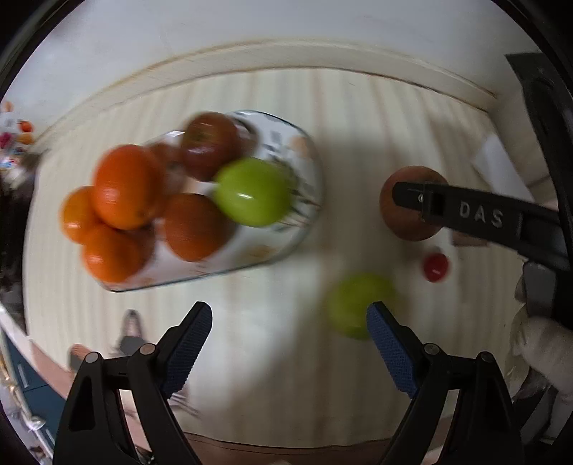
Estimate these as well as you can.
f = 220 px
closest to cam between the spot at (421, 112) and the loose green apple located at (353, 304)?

loose green apple located at (353, 304)

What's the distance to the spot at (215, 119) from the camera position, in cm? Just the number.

15

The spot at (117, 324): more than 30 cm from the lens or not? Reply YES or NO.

NO.

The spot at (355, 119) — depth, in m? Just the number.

0.22

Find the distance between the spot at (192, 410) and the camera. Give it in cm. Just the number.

17

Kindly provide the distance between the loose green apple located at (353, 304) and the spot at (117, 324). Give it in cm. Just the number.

26

